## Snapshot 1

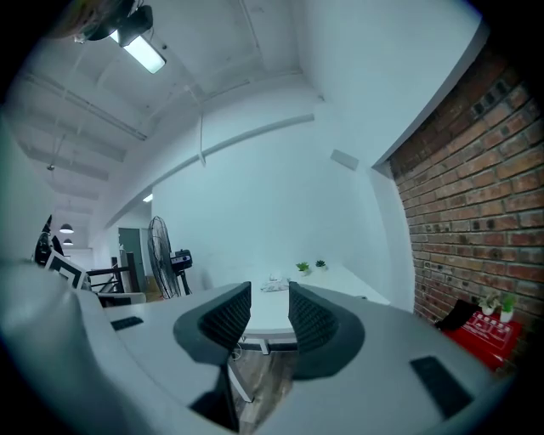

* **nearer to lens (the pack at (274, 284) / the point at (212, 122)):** The pack at (274, 284)
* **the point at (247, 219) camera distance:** 105.8 cm
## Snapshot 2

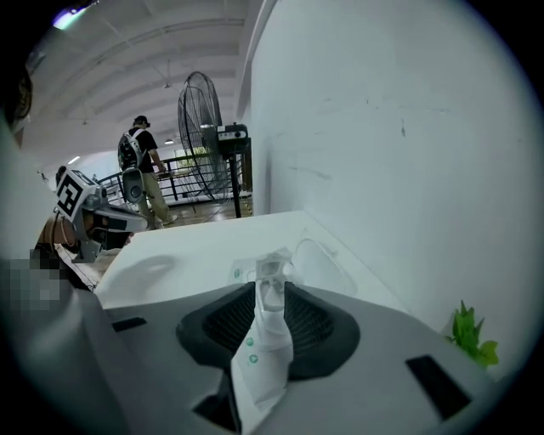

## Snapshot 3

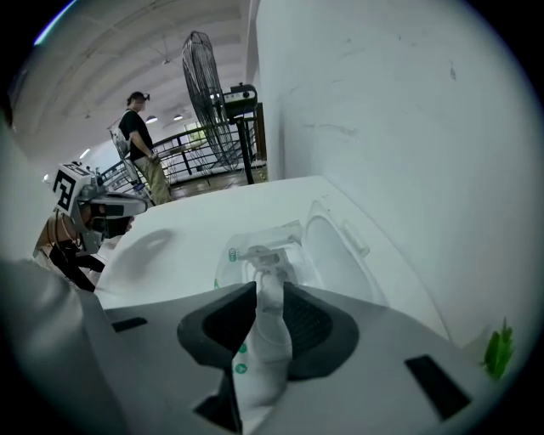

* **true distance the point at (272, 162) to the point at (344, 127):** 102.3 cm
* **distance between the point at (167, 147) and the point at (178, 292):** 321.6 cm
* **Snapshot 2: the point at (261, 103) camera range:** 78.4 cm
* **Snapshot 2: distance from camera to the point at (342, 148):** 24.6 cm
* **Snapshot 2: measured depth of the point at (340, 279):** 20.1 cm
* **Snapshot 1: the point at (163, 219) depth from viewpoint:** 129.4 cm
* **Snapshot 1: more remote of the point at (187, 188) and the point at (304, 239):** The point at (187, 188)
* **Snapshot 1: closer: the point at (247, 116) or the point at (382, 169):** The point at (382, 169)
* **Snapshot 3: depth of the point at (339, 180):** 29.3 cm
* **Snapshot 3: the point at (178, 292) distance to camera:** 14.0 cm
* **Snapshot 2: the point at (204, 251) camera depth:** 26.4 cm
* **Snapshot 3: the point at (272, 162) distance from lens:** 117.5 cm
